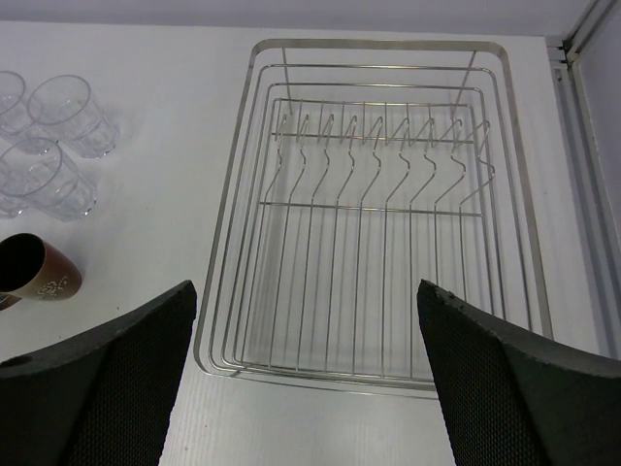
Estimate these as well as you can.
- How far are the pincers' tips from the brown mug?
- Estimated at 437 mm.
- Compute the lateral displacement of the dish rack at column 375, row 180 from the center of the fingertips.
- About 95 mm to the right.
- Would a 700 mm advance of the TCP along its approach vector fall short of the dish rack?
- no
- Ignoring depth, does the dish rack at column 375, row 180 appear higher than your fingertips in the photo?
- Yes.
